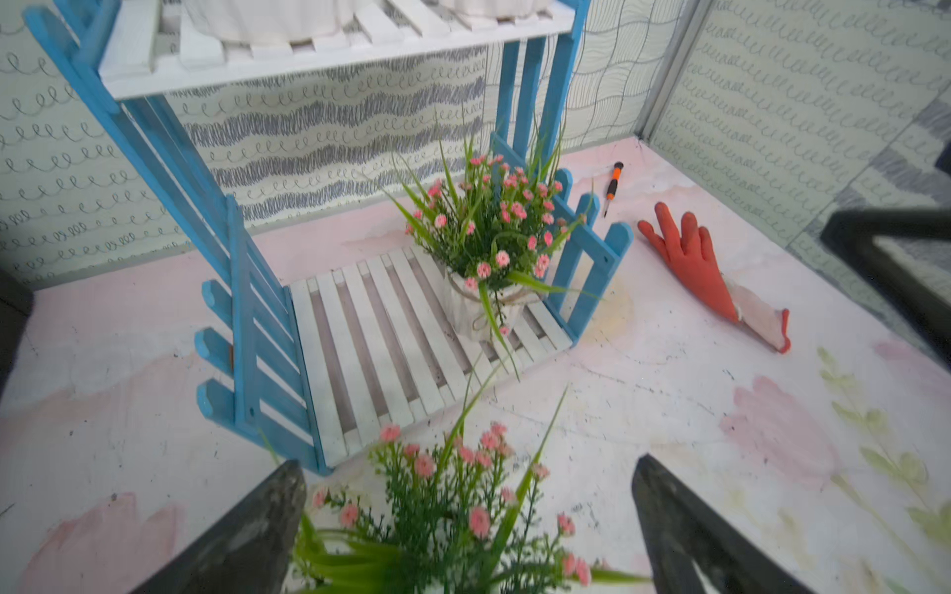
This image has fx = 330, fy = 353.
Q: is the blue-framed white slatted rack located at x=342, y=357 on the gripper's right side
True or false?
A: false
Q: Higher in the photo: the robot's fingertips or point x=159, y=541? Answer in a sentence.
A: The robot's fingertips are higher in the photo.
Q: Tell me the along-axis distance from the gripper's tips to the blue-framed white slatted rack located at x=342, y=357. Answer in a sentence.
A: I'd say 8.6 inches.
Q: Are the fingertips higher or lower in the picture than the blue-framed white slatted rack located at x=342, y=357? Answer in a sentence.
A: The fingertips are lower in the picture.
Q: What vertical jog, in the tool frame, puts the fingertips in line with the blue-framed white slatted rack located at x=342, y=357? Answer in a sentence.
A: It's 5.1 inches down in the gripper's frame.
